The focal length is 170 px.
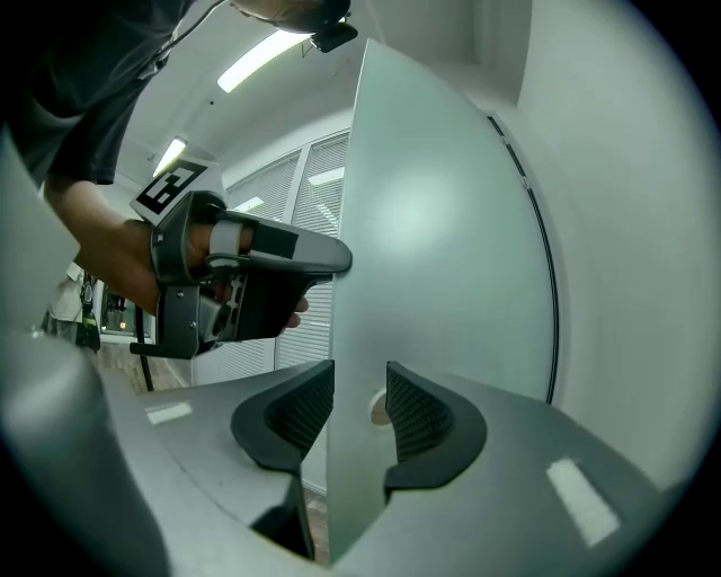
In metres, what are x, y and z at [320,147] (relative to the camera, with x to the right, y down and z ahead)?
(-0.280, -0.935, 0.961)

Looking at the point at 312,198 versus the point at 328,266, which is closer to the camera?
the point at 328,266

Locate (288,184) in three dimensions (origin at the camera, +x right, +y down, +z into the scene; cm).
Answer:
(-48.0, -66.0, 98.2)

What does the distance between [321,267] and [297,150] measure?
1421 mm

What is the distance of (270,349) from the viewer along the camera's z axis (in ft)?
2.536

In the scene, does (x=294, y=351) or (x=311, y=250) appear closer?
(x=311, y=250)

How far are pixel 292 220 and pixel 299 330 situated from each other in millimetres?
604

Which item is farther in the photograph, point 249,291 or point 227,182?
point 227,182

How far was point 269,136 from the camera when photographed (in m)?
1.313

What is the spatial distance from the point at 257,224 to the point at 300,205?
938 mm

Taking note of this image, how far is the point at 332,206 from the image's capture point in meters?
0.808

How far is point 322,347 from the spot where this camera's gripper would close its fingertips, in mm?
645

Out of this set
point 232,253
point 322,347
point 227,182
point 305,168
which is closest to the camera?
point 232,253

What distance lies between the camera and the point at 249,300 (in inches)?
4.87

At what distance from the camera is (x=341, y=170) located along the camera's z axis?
0.841 m

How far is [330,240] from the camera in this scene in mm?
115

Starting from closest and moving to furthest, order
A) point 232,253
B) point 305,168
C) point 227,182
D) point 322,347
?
point 232,253
point 322,347
point 305,168
point 227,182

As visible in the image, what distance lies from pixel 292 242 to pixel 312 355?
2.323 feet

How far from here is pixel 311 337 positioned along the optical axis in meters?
0.716

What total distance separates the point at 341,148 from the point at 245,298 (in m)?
1.143

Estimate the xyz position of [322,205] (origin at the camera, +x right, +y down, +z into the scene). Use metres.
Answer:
(-0.203, -0.411, 0.834)

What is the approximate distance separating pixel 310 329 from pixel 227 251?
686 mm

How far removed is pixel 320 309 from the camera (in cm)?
72.3

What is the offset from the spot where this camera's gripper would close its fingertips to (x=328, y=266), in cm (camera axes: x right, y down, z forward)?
(-1.6, -6.5, 1.1)

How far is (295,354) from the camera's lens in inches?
28.72

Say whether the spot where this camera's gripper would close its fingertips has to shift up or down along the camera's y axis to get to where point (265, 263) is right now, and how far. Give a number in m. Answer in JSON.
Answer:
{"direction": "up", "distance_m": 0.067}
